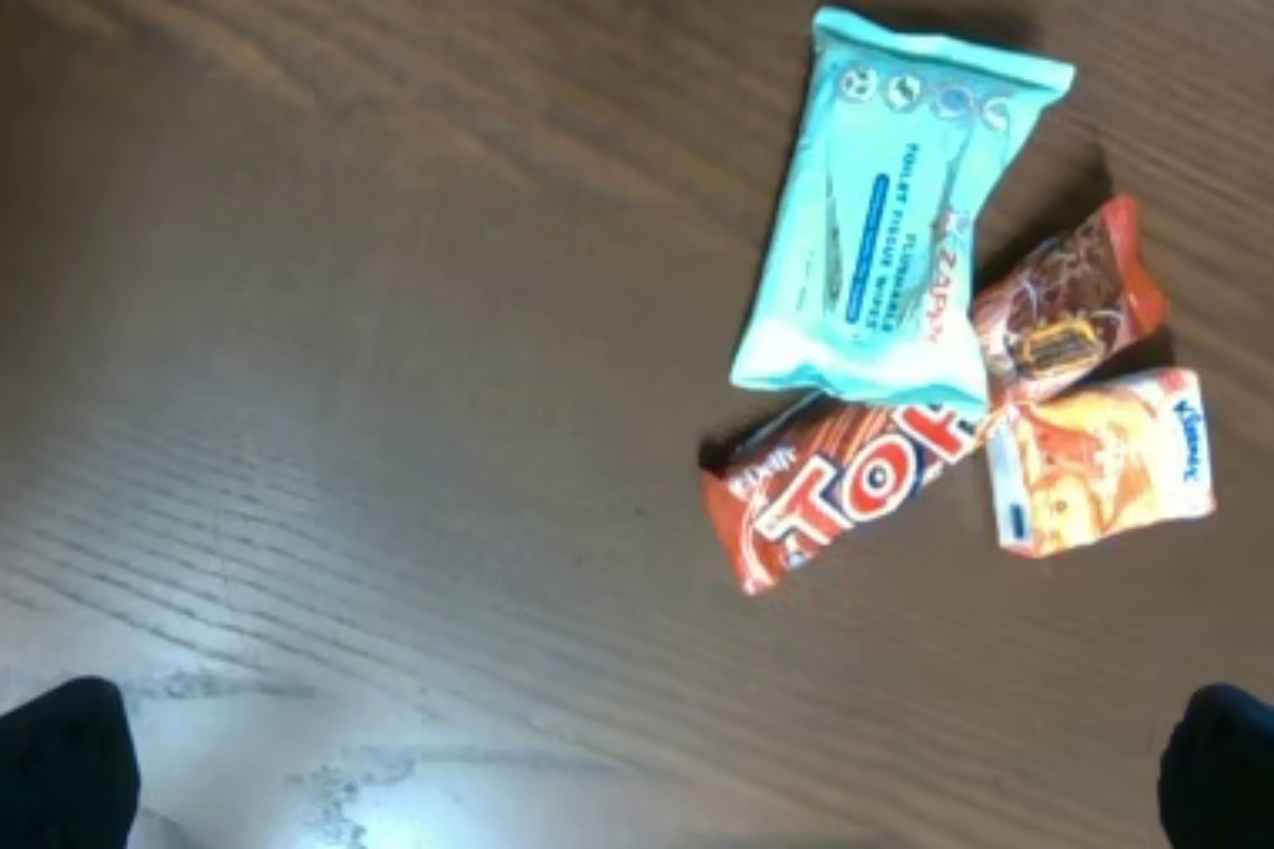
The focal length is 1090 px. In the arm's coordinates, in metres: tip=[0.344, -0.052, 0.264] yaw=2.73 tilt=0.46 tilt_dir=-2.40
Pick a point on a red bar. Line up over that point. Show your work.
Red bar: pixel (854, 486)
Spot straight below the gripper: (478, 428)
Offset right in the picture ≈ 0.122 m
Offset up in the picture ≈ -0.018 m
Picture right, in the arm's axes = (cos(yaw), sin(yaw)) = (cos(2.73), sin(2.73)) = (-0.916, 0.400)
Picture up, in the arm's axes = (-sin(yaw), cos(yaw)) = (-0.400, -0.916)
Move = offset right × picture right + offset up × picture up = 0.122 × (-0.916, 0.400) + (-0.018) × (-0.400, -0.916) = (-0.105, 0.065) m
New position = tip + move = (0.344, -0.052) + (-0.105, 0.065) = (0.239, 0.013) m
Length of the move = √((-0.105)² + 0.065²) = 0.123 m
Lined up to begin with (within 0.02 m)? 0.123 ≥ 0.02, so no
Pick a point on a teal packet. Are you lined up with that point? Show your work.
Teal packet: pixel (887, 202)
Spot straight below the gripper: (478, 428)
Offset right in the picture ≈ 0.128 m
Offset up in the picture ≈ 0.075 m
Picture right, in the arm's axes = (cos(yaw), sin(yaw)) = (cos(2.73), sin(2.73)) = (-0.916, 0.400)
Picture up, in the arm's axes = (-sin(yaw), cos(yaw)) = (-0.400, -0.916)
Move = offset right × picture right + offset up × picture up = 0.128 × (-0.916, 0.400) + 0.075 × (-0.400, -0.916) = (-0.147, -0.017) m
New position = tip + move = (0.344, -0.052) + (-0.147, -0.017) = (0.197, -0.069) m
Length of the move = √((-0.147)² + (-0.017)²) = 0.148 m
Lined up (within 0.02 m)? 0.148 ≥ 0.02, so no
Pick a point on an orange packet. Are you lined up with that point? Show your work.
Orange packet: pixel (1105, 462)
Spot straight below the gripper: (478, 428)
Offset right in the picture ≈ 0.211 m
Offset up in the picture ≈ -0.011 m
Picture right, in the arm's axes = (cos(yaw), sin(yaw)) = (cos(2.73), sin(2.73)) = (-0.916, 0.400)
Picture up, in the arm's axes = (-sin(yaw), cos(yaw)) = (-0.400, -0.916)
Move = offset right × picture right + offset up × picture up = 0.211 × (-0.916, 0.400) + (-0.011) × (-0.400, -0.916) = (-0.189, 0.094) m
New position = tip + move = (0.344, -0.052) + (-0.189, 0.094) = (0.155, 0.042) m
Length of the move = √((-0.189)² + 0.094²) = 0.211 m
Lined up (within 0.02 m)? 0.211 ≥ 0.02, so no
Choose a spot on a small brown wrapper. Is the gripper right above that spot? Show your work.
Small brown wrapper: pixel (1061, 302)
Spot straight below the gripper: (478, 428)
Offset right in the picture ≈ 0.193 m
Offset up in the picture ≈ 0.044 m
Picture right, in the arm's axes = (cos(yaw), sin(yaw)) = (cos(2.73), sin(2.73)) = (-0.916, 0.400)
Picture up, in the arm's axes = (-sin(yaw), cos(yaw)) = (-0.400, -0.916)
Move = offset right × picture right + offset up × picture up = 0.193 × (-0.916, 0.400) + 0.044 × (-0.400, -0.916) = (-0.194, 0.037) m
New position = tip + move = (0.344, -0.052) + (-0.194, 0.037) = (0.150, -0.015) m
Length of the move = √((-0.194)² + 0.037²) = 0.197 m
Lined up (within 0.02 m)? 0.197 ≥ 0.02, so no
